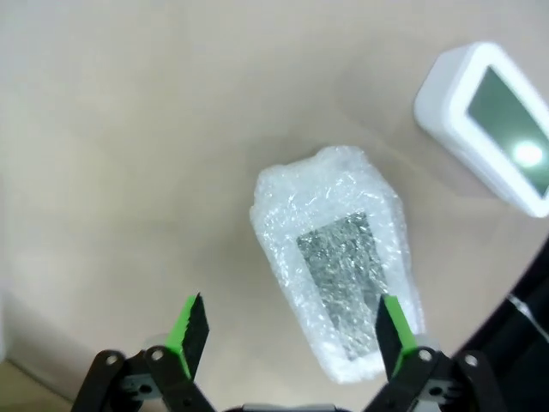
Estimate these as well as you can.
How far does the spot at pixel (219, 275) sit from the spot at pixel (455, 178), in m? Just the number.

0.197

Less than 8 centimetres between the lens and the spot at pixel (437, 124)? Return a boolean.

false

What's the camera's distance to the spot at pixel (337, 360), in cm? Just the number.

20.0

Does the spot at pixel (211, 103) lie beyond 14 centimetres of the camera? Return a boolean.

true

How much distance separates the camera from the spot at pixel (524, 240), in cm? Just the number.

23.5

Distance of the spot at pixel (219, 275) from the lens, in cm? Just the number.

23.1

